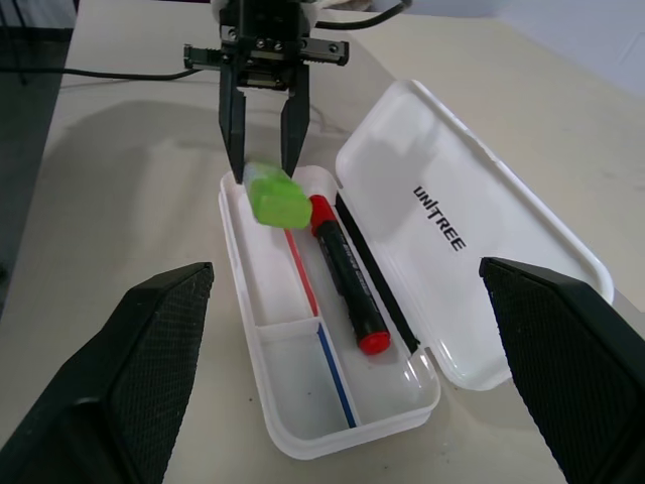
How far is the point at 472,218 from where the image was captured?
7.95 inches

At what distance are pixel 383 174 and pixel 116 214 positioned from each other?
0.181m

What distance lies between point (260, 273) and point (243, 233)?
3.7cm

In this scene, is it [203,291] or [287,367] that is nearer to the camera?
[203,291]

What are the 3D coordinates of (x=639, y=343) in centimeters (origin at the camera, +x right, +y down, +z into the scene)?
(5.0, 1.6, 6.1)

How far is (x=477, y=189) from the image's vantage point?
0.200 metres

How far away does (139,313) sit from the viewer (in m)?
0.068

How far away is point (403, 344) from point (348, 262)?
5.8cm

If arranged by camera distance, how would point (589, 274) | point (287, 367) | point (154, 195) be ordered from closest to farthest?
point (589, 274)
point (287, 367)
point (154, 195)

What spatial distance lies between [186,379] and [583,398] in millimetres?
73

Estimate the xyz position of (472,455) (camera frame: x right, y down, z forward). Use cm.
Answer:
(7.4, 10.2, 18.9)

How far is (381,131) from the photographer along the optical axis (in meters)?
0.261

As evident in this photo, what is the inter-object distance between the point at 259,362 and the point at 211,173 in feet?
0.539

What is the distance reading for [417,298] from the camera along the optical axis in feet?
0.760

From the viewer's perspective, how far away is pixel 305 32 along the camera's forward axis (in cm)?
24.4

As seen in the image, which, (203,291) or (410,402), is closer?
(203,291)

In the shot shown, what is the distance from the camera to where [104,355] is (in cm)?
6.0

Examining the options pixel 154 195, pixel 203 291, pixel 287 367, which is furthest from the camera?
pixel 154 195

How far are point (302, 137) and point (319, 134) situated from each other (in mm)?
124

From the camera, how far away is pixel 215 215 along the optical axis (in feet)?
0.912

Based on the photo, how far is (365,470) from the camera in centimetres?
17.7

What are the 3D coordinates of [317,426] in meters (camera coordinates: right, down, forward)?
(0.000, 0.088, 0.189)
